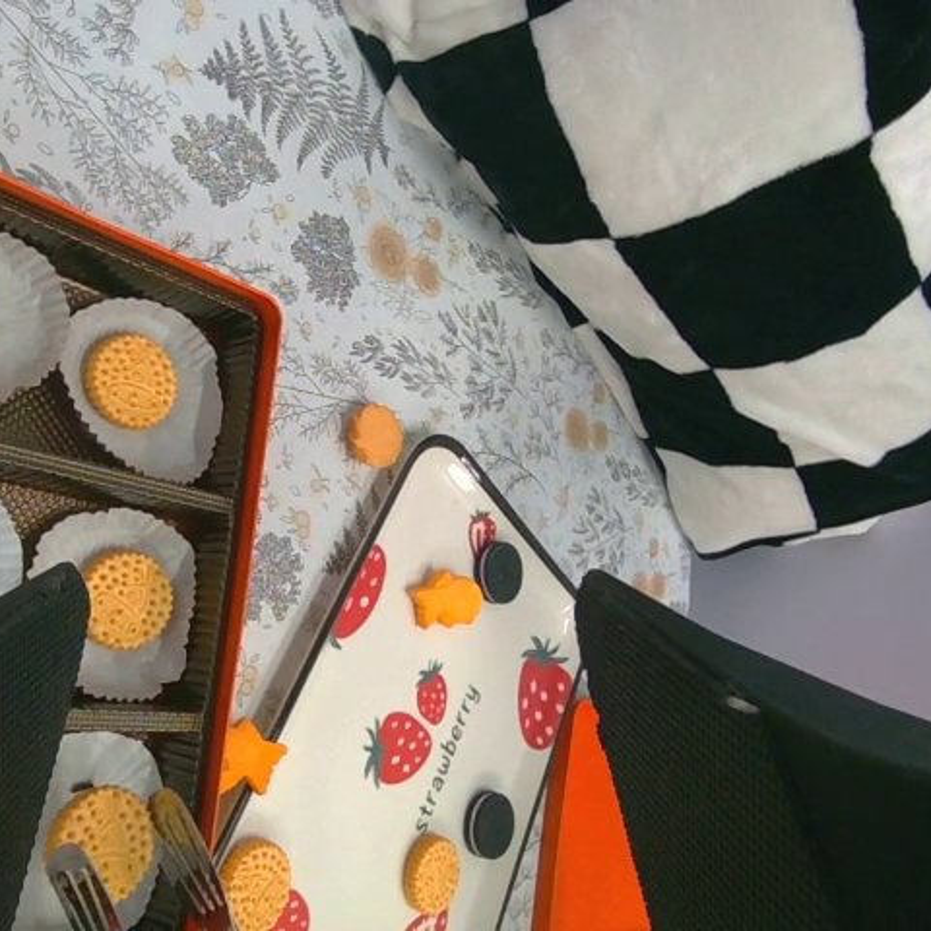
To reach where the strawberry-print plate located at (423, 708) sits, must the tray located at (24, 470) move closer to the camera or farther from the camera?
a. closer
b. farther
b
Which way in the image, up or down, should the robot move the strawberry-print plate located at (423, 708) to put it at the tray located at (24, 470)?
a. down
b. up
b
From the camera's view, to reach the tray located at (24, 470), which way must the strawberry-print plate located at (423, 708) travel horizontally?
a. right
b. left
b
